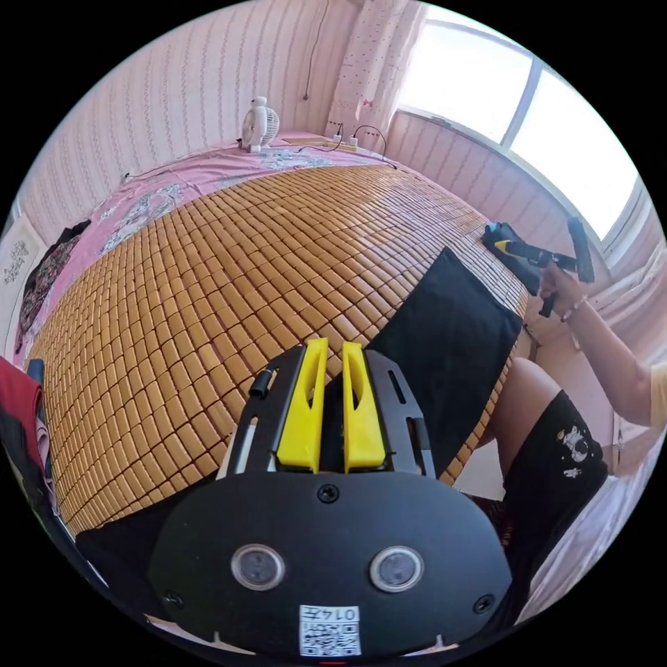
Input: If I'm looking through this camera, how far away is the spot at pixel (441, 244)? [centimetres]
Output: 40.8 centimetres.
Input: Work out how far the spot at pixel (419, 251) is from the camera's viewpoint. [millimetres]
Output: 369 millimetres.
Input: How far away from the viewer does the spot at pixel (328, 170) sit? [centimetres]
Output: 53.7 centimetres.
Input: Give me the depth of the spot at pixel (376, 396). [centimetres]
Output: 8.4 centimetres.
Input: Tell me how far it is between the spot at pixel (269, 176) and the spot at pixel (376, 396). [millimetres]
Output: 697 millimetres.
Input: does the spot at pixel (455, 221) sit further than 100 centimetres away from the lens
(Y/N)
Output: N.
